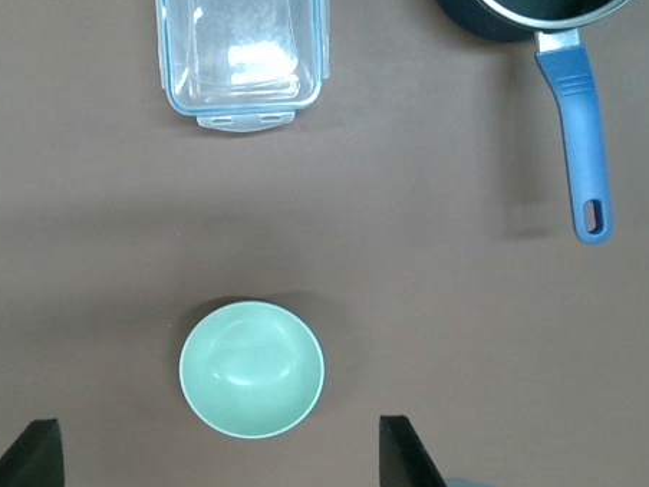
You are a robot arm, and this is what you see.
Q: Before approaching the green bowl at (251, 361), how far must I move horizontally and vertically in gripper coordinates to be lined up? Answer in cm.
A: Right 0.9cm / down 12.3cm
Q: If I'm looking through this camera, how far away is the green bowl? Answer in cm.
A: About 56.6cm
